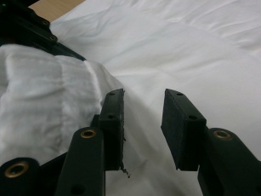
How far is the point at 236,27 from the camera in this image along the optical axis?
235 mm

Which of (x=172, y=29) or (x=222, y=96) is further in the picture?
(x=172, y=29)

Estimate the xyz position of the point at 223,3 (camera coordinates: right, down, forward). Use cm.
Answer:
(13.4, -13.5, 26.6)

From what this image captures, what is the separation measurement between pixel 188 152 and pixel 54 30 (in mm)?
348

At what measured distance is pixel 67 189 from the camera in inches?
1.91

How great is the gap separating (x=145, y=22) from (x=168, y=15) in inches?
1.48

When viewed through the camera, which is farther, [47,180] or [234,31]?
[234,31]

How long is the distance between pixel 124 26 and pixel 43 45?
13.6 cm

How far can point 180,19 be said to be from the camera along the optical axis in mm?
275

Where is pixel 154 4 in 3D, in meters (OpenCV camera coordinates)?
(0.039, -0.154, 0.306)

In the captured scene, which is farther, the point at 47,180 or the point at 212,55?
the point at 212,55

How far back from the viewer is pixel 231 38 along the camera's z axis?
0.228m

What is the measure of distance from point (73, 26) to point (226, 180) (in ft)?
1.144

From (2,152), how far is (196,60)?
0.208 meters

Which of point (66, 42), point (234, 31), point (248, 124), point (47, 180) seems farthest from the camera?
point (66, 42)

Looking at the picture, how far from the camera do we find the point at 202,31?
0.811 ft

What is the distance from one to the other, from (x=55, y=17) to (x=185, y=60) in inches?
11.81

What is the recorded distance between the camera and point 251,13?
0.243 m

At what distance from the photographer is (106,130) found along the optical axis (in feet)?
0.250

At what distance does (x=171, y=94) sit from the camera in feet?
0.341

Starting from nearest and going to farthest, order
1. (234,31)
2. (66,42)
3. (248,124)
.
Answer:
(248,124)
(234,31)
(66,42)

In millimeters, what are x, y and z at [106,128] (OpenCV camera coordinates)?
(-10, 12, 76)

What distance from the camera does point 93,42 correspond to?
0.306 metres
